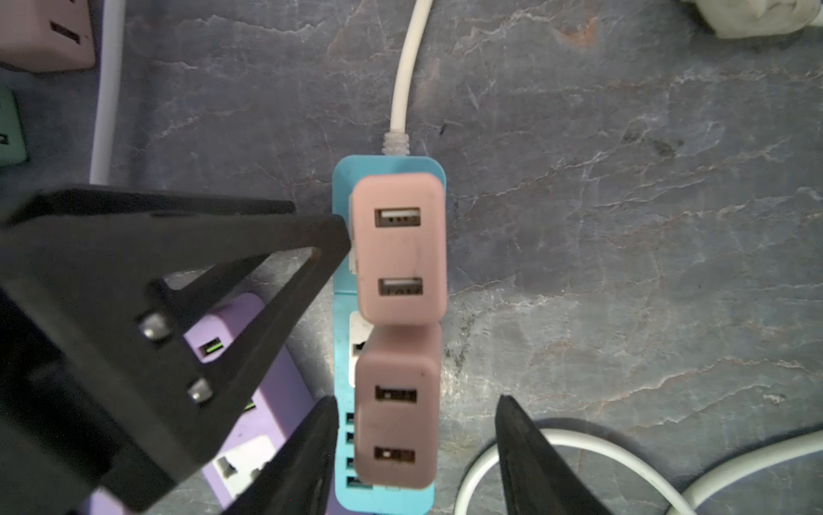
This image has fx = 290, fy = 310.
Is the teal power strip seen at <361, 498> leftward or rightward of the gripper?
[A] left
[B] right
A
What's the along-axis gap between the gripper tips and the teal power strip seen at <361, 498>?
1.3 cm.
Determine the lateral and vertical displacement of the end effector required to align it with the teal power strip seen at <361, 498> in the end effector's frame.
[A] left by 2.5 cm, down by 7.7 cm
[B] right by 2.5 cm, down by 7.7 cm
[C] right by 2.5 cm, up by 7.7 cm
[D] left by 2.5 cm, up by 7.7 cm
A
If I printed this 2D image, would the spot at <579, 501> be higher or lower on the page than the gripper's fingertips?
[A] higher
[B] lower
B
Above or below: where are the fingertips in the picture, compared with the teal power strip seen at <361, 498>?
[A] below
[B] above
B
